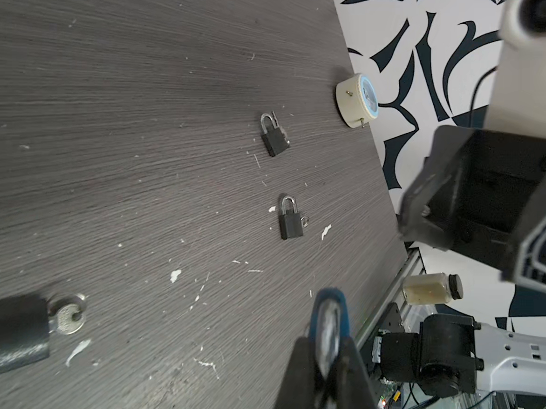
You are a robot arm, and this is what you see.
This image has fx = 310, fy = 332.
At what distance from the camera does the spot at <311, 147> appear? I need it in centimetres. 47.2 centimetres
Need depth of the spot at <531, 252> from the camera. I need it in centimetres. 10.1 centimetres
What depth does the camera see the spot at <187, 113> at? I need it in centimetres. 32.2 centimetres
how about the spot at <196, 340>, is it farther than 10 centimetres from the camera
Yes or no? yes
